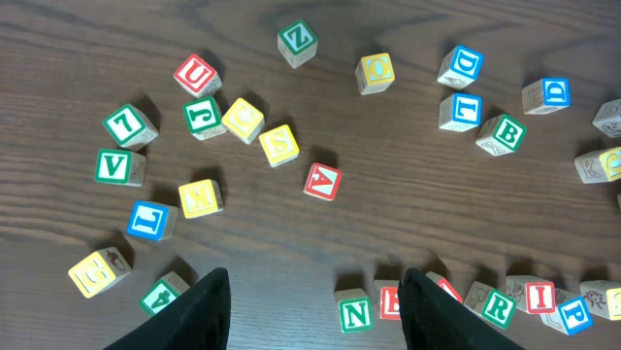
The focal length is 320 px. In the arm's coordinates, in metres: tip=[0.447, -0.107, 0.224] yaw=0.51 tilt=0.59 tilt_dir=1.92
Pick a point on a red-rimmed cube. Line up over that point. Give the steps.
Red-rimmed cube: pixel (197, 77)
Spot straight below the gripper: (286, 237)
Offset right in the image: about -0.089 m
Offset up in the image: about 0.151 m
Image right, in the arm's axes = (cos(yaw), sin(yaw)) = (cos(0.51), sin(0.51)) = (0.873, 0.488)
Image up, in the arm's axes = (-sin(yaw), cos(yaw)) = (-0.488, 0.873)
Move = offset right * image right + offset up * image up = -0.089 * (0.873, 0.488) + 0.151 * (-0.488, 0.873) = (-0.151, 0.088) m
Goal = tip + move = (0.447, -0.107) + (-0.151, 0.088) = (0.296, -0.019) m
Distance to move = sqrt((-0.151)^2 + 0.088^2) = 0.175 m
Lined up before moving (within 0.02 m)? 0.175 >= 0.02, so no
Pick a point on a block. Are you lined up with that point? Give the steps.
Block: pixel (102, 268)
Spot straight below the gripper: (286, 237)
Offset right in the image: about -0.162 m
Offset up in the image: about -0.027 m
Image right, in the arm's axes = (cos(yaw), sin(yaw)) = (cos(0.51), sin(0.51)) = (0.873, 0.488)
Image up, in the arm's axes = (-sin(yaw), cos(yaw)) = (-0.488, 0.873)
Move = offset right * image right + offset up * image up = -0.162 * (0.873, 0.488) + (-0.027) * (-0.488, 0.873) = (-0.128, -0.103) m
Goal = tip + move = (0.447, -0.107) + (-0.128, -0.103) = (0.319, -0.210) m
Distance to move = sqrt((-0.128)^2 + (-0.103)^2) = 0.164 m
Lined up (within 0.02 m)? 0.164 >= 0.02, so no
